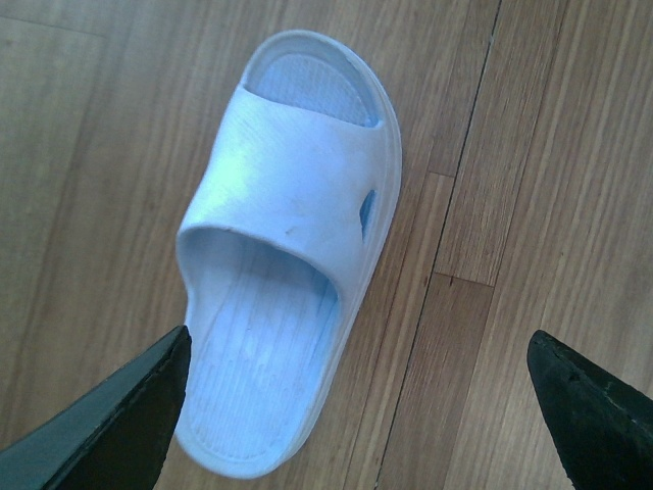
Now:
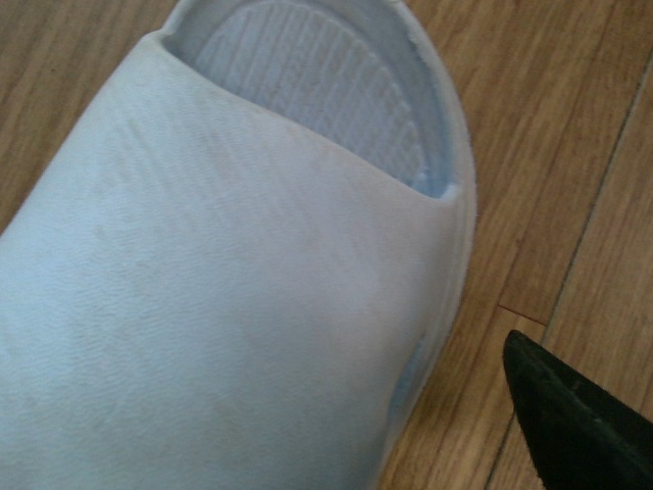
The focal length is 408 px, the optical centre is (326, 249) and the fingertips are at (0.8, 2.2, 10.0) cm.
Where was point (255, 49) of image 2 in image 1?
[281, 80]
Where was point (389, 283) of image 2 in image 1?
[349, 162]
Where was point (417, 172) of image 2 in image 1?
[365, 119]
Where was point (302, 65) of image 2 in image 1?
[303, 82]
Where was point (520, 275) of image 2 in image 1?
[437, 154]
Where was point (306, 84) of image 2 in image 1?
[306, 90]
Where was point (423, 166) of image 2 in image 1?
[367, 115]
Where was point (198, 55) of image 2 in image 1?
[256, 88]
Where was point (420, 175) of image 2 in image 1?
[367, 120]
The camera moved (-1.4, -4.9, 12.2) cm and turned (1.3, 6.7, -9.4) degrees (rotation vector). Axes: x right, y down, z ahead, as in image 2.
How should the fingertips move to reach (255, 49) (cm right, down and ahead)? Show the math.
Match in image 1: (281, 80)
Lens distortion: small, but the point shifts too little to triangulate reliably
Estimated depth ≈ 8.6 cm
Right of the camera = (x - centre x) · depth / focal length = (255 - 326) · 8.6 / 408 = -1.5 cm
Down from the camera = (y - centre y) · depth / focal length = (49 - 249) · 8.6 / 408 = -4.2 cm
From the fingertips = (right, down, depth) - fingertips = (-1.5, -4.2, 8.6) - (0.8, 2.2, 10.0) = (-2.3, -6.4, -1.4) cm
Would closing now pinch that exact spot? no
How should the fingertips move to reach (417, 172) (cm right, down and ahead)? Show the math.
Match in image 1: (365, 119)
Lens distortion: small
Without the rotation = (365, 119) rotated by (-1.3, -6.7, 9.4) degrees = (337, 134)
Parallax in x = 337 - 417 = -80 px
Pixels from centre = 337 - 326 = 11 px
Depth = (focal length · move right - pixels from centre · move ahead) / parallax = (408 · (-1.4) - 11 · 12.2) / (-80) = (-571.2 - 134.2) / (-80) = -705.4 / (-80) = 8.8 cm
Right of the camera = (x - centre x) · depth / focal length = (417 - 326) · 8.8 / 408 = 2.0 cm
Down from the camera = (y - centre y) · depth / focal length = (172 - 249) · 8.8 / 408 = -1.7 cm
From the fingertips = (right, down, depth) - fingertips = (2.0, -1.7, 8.8) - (0.8, 2.2, 10.0) = (1.2, -3.9, -1.2) cm
Would closing now pinch that exact spot? no
